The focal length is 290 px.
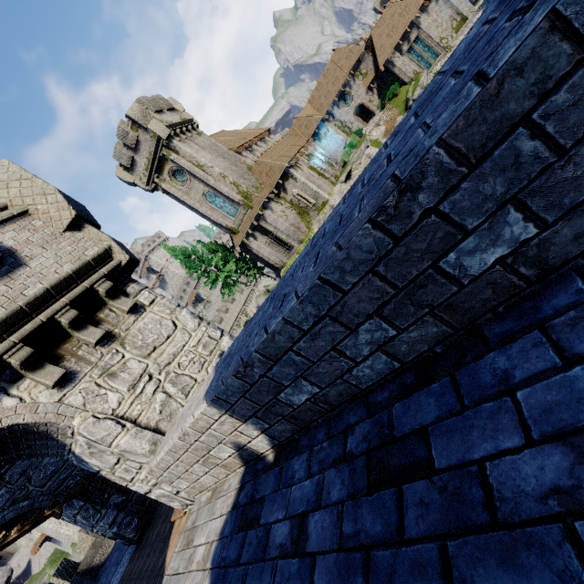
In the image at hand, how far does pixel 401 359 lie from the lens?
6.99ft

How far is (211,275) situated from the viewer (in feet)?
114

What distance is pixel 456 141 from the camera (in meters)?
1.28

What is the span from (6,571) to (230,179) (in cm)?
9047

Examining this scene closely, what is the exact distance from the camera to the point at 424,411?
71.9 inches

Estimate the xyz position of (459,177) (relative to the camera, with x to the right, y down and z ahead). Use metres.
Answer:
(0.78, -0.53, 1.36)

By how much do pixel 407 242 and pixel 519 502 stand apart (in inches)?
48.4

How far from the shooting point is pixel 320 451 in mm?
2629

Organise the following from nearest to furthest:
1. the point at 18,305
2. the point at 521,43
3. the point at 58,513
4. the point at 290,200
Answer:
1. the point at 521,43
2. the point at 18,305
3. the point at 58,513
4. the point at 290,200

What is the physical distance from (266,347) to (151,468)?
401cm

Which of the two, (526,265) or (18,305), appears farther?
(18,305)

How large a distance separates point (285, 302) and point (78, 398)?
17.0ft

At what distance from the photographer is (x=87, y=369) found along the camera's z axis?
219 inches

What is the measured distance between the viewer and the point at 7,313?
16.3ft

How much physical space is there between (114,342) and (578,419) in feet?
22.9

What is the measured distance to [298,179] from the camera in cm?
3048

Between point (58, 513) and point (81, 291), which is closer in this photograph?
point (81, 291)

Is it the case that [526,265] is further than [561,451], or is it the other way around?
[526,265]

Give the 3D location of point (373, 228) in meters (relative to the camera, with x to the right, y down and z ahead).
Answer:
(0.44, -0.34, 1.59)

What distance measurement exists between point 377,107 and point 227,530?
46690mm

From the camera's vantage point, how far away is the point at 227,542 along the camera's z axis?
3195 millimetres

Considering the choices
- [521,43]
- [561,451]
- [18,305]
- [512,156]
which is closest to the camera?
[521,43]

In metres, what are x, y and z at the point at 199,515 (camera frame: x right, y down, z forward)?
(-1.44, 3.47, 4.54)
